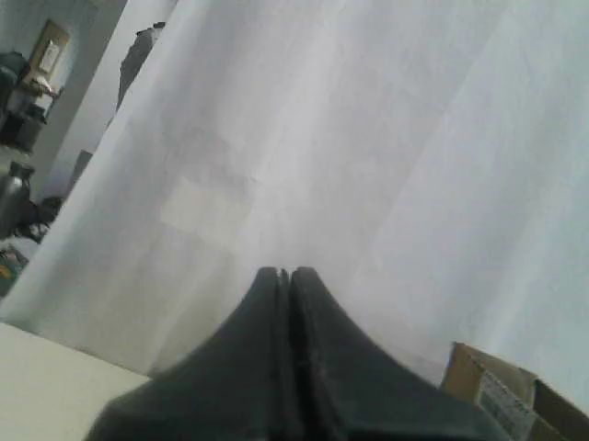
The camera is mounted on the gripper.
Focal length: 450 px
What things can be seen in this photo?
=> There is a large whitish sheet, a pale flat surface, a brown cardboard box at the lower right, the dark gripper at the bottom, and some blurry clutter at the left.
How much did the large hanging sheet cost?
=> I can't tell what the sheet cost from a photo.
Along the viewing direction, how far away is the spot near column 501, row 397?
=> 43.0cm
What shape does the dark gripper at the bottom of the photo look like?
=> Roughly a triangle, pointing up
